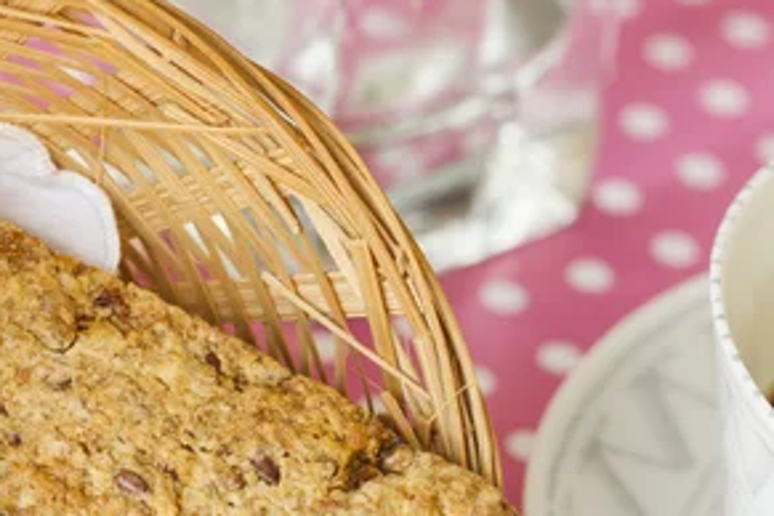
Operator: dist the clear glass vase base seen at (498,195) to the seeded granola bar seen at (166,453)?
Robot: 15.5 centimetres
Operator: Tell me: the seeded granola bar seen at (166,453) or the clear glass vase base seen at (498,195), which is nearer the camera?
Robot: The seeded granola bar
